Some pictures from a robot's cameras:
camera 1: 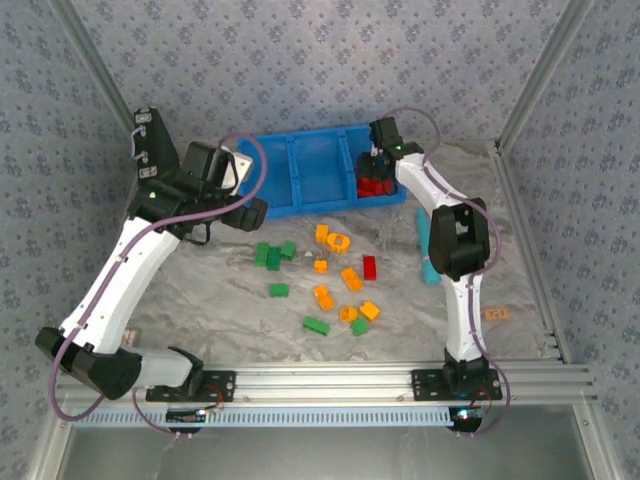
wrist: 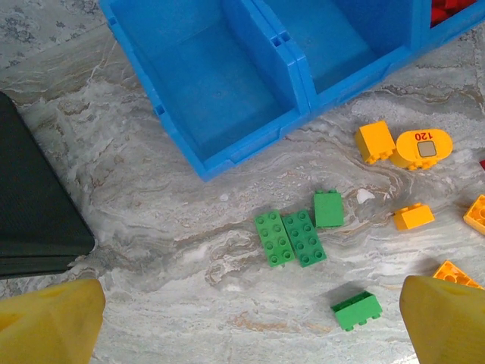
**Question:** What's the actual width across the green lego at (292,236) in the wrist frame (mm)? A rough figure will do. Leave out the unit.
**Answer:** 32

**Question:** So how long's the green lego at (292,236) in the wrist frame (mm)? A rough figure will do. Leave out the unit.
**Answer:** 63

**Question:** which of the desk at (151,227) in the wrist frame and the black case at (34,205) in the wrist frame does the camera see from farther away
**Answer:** desk

